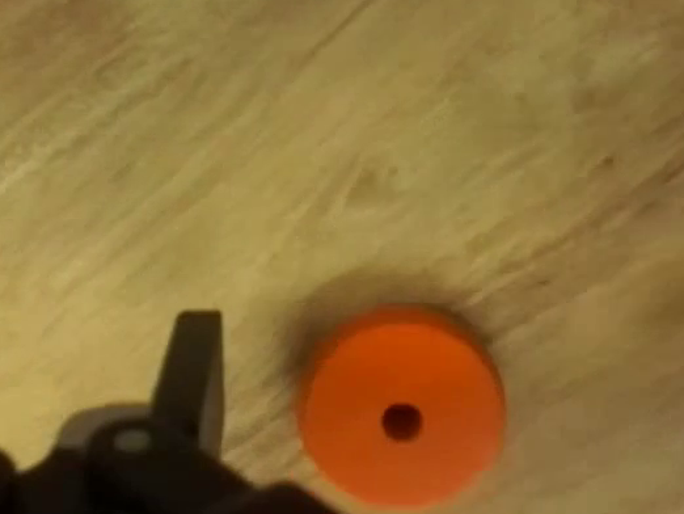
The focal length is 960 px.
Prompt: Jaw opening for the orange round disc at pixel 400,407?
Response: 1.4 inches

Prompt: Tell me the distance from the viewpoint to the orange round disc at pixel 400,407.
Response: 6.9 inches

